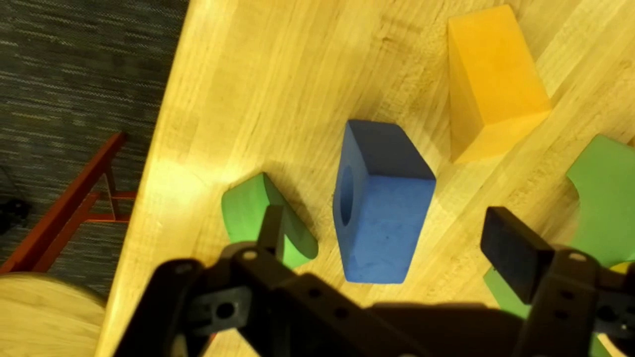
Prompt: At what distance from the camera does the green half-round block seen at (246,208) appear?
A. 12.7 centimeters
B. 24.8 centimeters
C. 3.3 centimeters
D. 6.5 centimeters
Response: B

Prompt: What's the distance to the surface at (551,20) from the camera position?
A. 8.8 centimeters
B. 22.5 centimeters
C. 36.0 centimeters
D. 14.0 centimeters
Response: B

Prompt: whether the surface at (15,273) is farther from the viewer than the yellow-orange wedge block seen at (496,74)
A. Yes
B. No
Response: A

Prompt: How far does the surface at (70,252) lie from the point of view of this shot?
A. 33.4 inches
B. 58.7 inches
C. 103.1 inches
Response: B

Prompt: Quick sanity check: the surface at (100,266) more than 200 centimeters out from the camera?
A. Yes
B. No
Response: B

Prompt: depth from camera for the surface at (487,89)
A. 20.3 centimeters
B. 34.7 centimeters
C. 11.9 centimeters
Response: A

